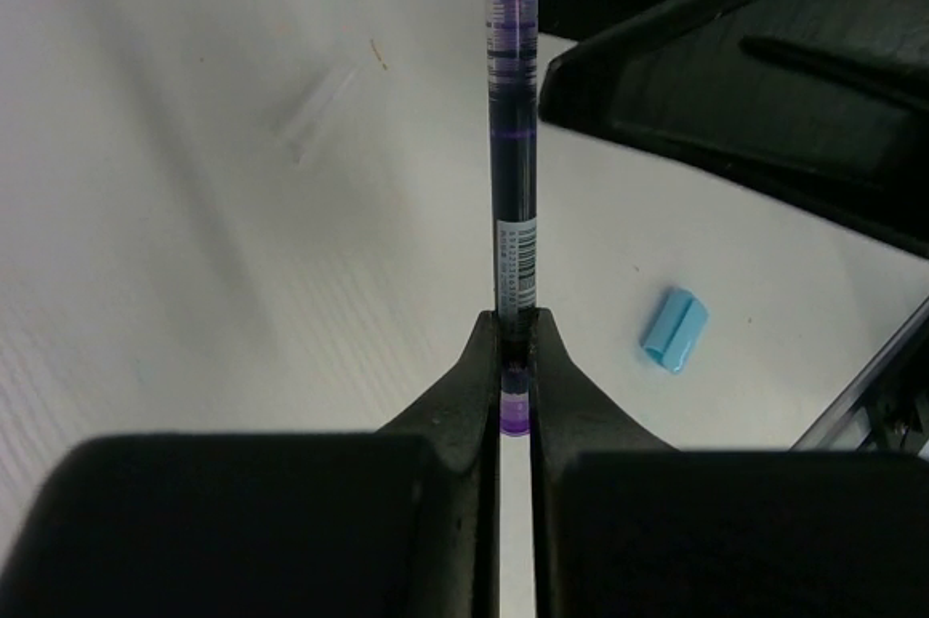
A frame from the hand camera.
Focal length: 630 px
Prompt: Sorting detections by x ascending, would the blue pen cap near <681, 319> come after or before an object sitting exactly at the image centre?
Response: after

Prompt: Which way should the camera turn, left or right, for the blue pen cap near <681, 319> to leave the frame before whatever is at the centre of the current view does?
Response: left

